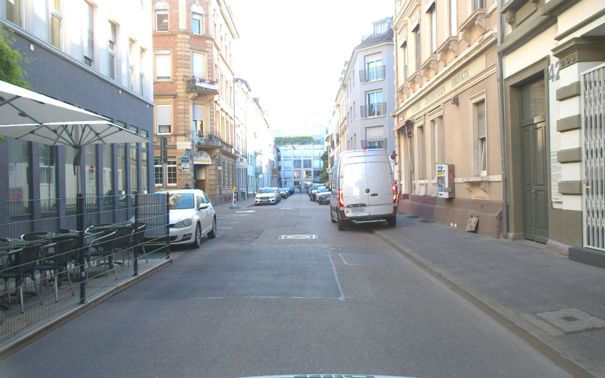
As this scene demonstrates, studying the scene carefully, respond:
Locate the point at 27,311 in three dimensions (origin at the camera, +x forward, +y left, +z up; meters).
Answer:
(6.01, 3.31, -1.42)

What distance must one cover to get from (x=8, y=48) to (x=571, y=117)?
34.8ft

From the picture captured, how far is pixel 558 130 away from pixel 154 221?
8.04 meters

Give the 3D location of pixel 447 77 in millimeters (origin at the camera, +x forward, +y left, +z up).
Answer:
(16476, -4547, 3358)

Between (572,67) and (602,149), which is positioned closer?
(602,149)

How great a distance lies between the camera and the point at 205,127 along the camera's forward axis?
40228mm

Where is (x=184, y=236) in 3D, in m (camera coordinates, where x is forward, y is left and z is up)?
(12.30, 2.97, -1.17)

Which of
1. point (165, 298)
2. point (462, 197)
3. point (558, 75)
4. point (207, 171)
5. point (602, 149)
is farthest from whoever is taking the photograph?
point (207, 171)

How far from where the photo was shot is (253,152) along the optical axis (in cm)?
7211

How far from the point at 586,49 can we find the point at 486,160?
6030 millimetres

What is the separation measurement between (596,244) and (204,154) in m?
34.0

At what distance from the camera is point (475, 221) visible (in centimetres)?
1372

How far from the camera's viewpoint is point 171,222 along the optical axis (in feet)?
34.0

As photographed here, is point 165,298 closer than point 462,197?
Yes

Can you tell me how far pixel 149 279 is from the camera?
8.48 m

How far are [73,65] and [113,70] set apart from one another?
14.2 ft

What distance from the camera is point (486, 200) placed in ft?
44.1

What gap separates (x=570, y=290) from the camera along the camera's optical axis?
646cm

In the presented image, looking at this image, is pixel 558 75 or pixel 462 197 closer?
pixel 558 75

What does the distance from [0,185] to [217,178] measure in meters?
29.6

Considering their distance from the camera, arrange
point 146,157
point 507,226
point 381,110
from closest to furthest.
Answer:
point 507,226
point 146,157
point 381,110

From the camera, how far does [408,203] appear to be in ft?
76.0

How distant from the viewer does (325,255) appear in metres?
11.1
